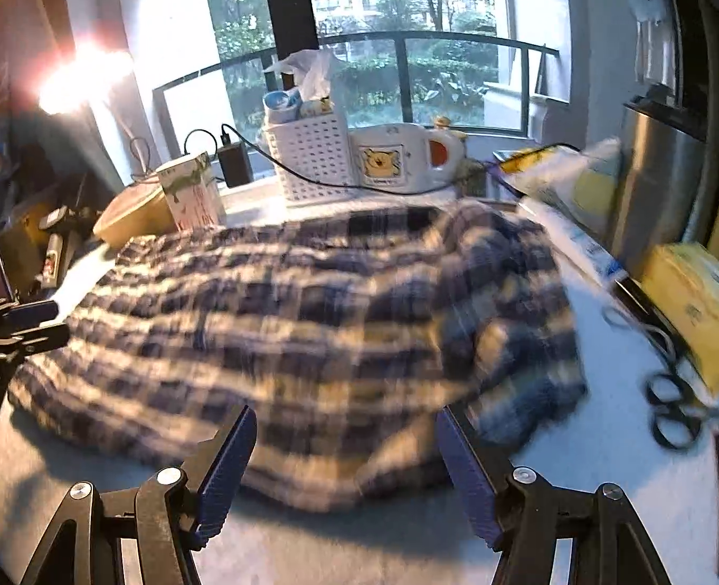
> At what distance from the camera does the spot at (141, 193) appear? [cm]
39.5 centimetres.
> At what distance from the camera does the spot at (317, 355) appear? [cm]
18.4 centimetres.
> At what distance from the camera does the table at pixel (350, 573) appear? [cm]
10.6 centimetres.
> At what distance from the camera does the spot at (457, 426) appear? [cm]
9.2 centimetres.
> At what distance from the camera does the spot at (297, 119) appear? [cm]
34.7 centimetres.
